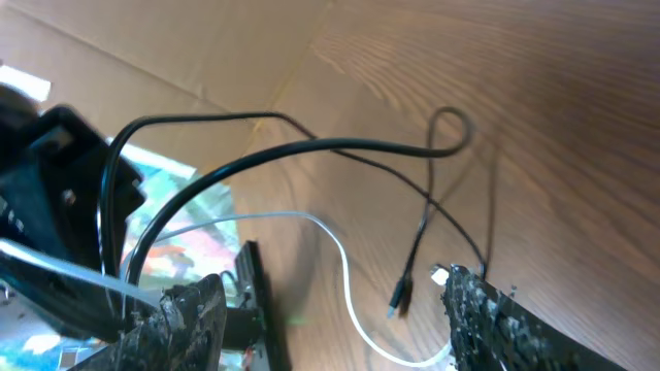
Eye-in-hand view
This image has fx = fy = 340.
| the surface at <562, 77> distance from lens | 30.4 centimetres |
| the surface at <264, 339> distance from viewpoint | 50.7 centimetres |
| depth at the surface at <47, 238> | 14.4 centimetres |
